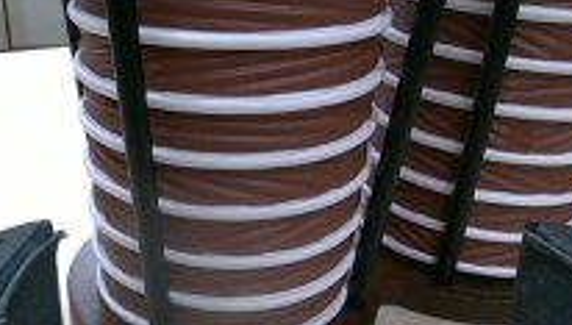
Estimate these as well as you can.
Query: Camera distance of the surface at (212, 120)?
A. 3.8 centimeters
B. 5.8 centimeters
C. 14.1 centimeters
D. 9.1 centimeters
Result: C
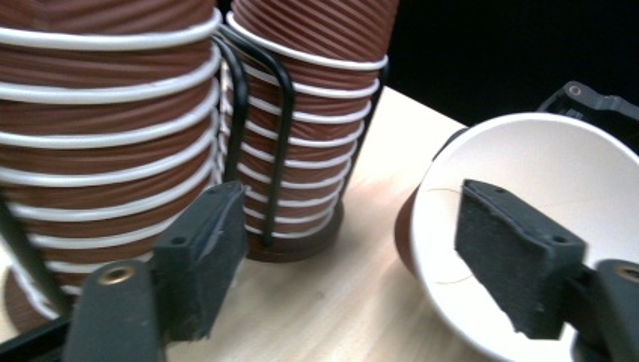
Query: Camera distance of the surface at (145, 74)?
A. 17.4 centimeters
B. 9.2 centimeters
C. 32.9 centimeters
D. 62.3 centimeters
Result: B
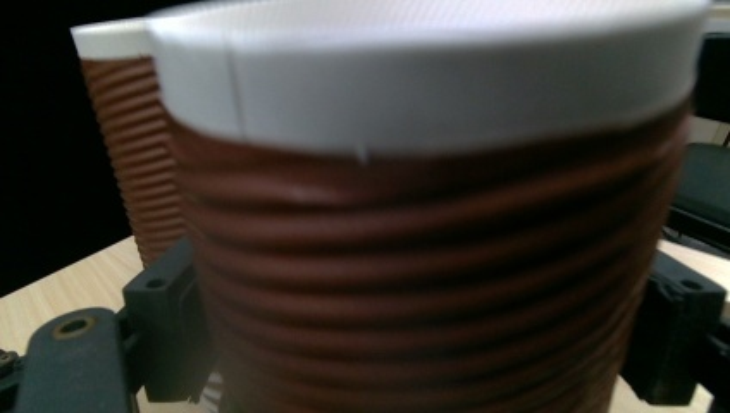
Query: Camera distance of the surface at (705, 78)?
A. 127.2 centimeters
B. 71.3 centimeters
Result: B
